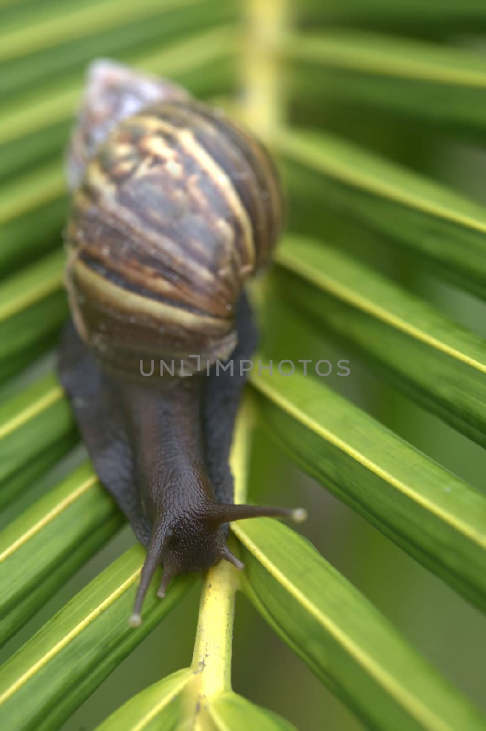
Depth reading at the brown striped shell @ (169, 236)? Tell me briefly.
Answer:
Looks like 0.155 m.
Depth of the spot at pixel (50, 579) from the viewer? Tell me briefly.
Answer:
Looks like 0.143 m.
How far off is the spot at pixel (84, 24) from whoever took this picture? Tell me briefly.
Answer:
It's about 0.195 m away.
